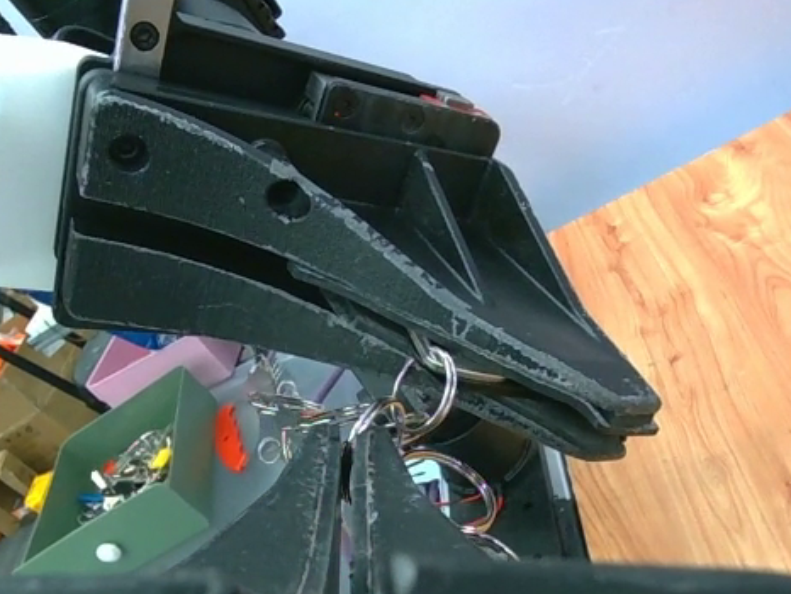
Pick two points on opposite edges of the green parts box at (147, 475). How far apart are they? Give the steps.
Real span ~ 21.0 cm
Edges: (26, 552), (213, 434)
Span in the image = sqrt((213 - 26)**2 + (552 - 434)**2) = 221 px
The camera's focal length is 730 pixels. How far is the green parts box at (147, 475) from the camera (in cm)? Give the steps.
Distance from the camera = focal length * real span / span in the image = 730 * 21.0 / 221 = 69.4 cm
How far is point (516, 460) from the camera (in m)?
0.482
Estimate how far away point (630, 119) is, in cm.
65.3
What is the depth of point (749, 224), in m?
0.532
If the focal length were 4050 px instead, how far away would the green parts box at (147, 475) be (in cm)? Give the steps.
Distance from the camera = focal length * real span / span in the image = 4050 * 21.0 / 221 = 384.8 cm
